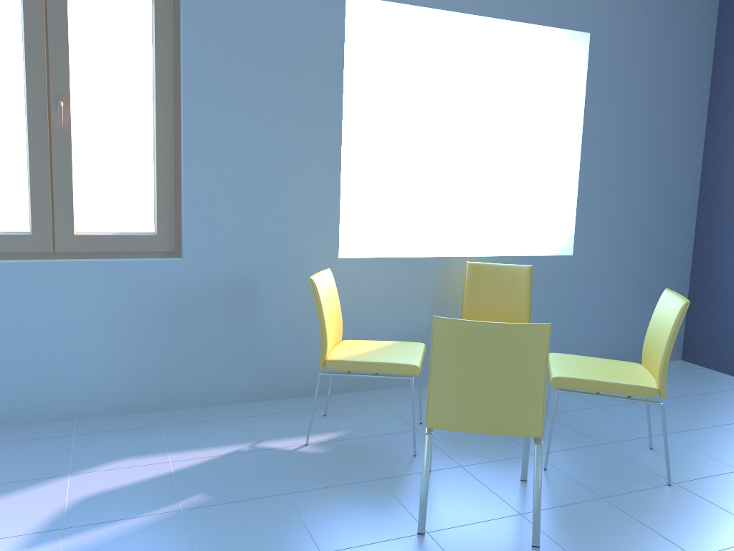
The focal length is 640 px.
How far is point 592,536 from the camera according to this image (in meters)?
2.02

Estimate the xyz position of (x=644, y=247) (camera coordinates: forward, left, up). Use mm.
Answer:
(3979, -1734, 177)

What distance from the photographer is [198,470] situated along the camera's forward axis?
7.83 ft

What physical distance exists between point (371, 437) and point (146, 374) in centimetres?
108

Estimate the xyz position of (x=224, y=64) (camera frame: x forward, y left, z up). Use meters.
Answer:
(2.87, 0.64, 0.95)

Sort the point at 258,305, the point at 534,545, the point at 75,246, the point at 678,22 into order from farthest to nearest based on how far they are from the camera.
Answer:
the point at 678,22 → the point at 258,305 → the point at 75,246 → the point at 534,545

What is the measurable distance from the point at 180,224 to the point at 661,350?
2.13m

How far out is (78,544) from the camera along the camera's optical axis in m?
1.88

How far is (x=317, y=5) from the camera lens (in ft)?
9.81

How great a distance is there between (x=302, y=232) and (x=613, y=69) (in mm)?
2092

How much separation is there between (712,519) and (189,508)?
1.76 m

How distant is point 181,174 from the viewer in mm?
2910

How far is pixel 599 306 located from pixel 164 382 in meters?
2.57

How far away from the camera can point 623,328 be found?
4012 millimetres

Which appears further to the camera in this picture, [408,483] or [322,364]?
[322,364]

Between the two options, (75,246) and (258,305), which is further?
(258,305)

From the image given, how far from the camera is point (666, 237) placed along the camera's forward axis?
13.3 feet

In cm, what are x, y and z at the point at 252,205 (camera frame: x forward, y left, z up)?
(301, 54, 33)

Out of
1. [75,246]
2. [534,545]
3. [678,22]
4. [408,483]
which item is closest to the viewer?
[534,545]

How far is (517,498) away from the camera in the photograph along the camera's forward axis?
2.25 m

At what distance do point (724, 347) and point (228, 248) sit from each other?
3.08m

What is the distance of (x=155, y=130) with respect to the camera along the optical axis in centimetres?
285

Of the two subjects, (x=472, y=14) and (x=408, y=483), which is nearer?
(x=408, y=483)
